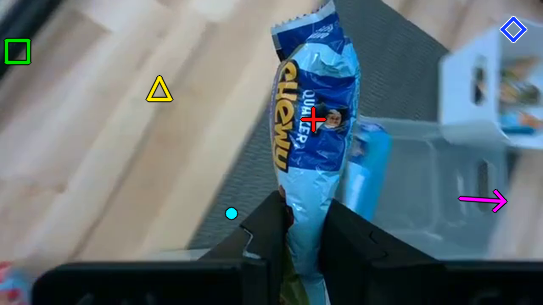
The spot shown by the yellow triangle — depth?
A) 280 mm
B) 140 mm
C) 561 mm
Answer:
A
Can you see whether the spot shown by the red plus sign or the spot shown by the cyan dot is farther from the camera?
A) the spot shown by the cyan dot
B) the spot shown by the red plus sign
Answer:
A
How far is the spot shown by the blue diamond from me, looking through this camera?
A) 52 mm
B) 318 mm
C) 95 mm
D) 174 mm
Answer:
B
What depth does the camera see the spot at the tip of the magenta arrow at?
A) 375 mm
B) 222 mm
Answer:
A
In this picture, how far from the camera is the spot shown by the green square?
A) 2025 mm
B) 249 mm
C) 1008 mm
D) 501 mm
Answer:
B
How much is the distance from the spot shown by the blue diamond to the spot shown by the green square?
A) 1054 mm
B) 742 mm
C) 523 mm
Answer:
C
